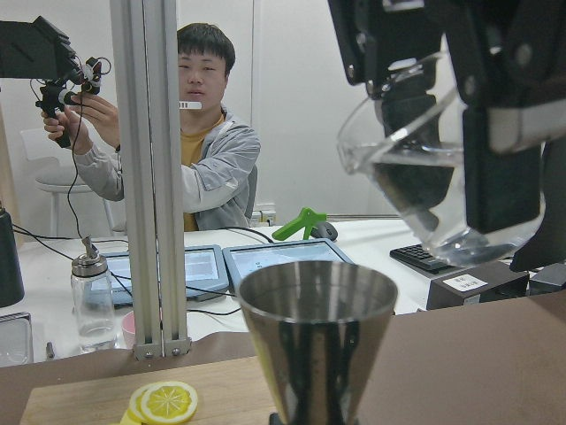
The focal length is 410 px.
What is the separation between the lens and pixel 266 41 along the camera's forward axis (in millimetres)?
2320

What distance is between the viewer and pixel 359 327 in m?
0.140

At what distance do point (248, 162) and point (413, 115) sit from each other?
1.148 metres

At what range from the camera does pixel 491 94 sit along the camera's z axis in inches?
3.97

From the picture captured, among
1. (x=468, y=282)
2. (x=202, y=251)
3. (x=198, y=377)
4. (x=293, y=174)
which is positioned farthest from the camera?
(x=293, y=174)

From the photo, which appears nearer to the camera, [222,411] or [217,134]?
[222,411]

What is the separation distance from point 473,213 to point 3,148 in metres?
1.155

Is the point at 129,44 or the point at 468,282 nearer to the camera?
the point at 129,44

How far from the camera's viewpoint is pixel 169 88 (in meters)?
0.431

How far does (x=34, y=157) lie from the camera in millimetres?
2100

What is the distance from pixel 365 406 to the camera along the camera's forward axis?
46.4 cm

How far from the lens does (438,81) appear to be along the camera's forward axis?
5.83 inches

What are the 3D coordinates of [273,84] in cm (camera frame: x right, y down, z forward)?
(-5.6, -76.3, 241.2)

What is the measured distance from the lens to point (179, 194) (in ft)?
1.534

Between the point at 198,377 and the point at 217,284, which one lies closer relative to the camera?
the point at 198,377

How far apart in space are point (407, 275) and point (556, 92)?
960 millimetres

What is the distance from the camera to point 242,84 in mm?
2357

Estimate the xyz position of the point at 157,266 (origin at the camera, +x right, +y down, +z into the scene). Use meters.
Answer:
(-0.149, 0.062, 0.490)

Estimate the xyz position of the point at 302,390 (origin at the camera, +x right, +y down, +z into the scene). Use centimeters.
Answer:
(0.7, 6.2, 14.6)

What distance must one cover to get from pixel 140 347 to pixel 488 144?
497 millimetres

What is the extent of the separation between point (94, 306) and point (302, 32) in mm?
2122

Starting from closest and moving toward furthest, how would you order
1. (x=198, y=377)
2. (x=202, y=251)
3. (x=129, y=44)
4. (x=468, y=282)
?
(x=129, y=44) < (x=198, y=377) < (x=468, y=282) < (x=202, y=251)

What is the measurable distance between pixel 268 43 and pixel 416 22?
235.3 centimetres
